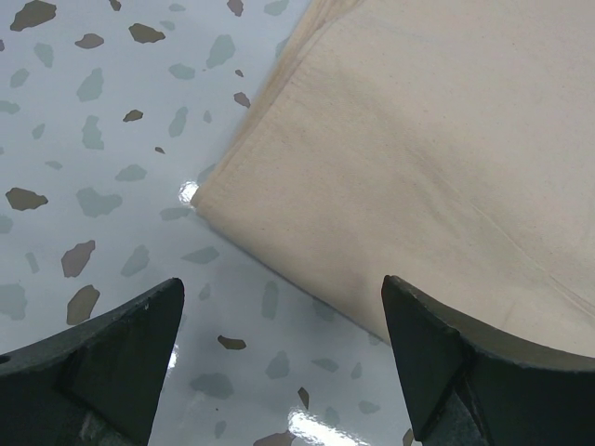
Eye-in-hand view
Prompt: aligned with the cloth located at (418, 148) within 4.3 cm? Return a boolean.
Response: false

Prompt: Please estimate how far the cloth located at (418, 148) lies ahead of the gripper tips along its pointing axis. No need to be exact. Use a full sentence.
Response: Counting only the direction the gripper points, the cloth located at (418, 148) is ahead of the jaw tips by 8 cm.

